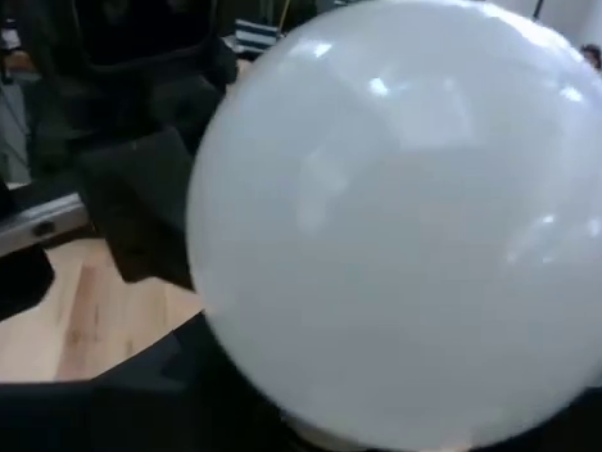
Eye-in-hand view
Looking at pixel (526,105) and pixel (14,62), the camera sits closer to pixel (526,105).
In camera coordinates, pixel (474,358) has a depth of 0.051 m.
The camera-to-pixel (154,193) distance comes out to 0.128 m.
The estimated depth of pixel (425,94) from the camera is 0.052 m.
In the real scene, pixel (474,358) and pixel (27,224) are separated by 0.136 m, point to point.
